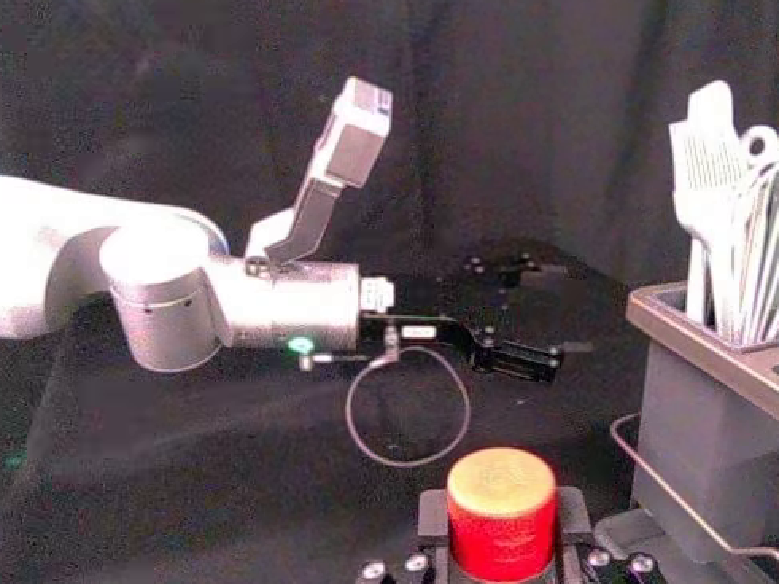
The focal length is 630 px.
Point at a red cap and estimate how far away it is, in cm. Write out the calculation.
Position in the image: (503, 521)
Edges: (449, 516), (557, 516)
Apparent size = 557 − 449 = 108 px
Physical size ≈ 2.3 cm
Depth = focal length × physical size / apparent size = 630 × 2.3 / 108 = 13.4 cm
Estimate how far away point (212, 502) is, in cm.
40.7
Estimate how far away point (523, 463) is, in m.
0.14
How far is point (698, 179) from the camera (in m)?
0.28
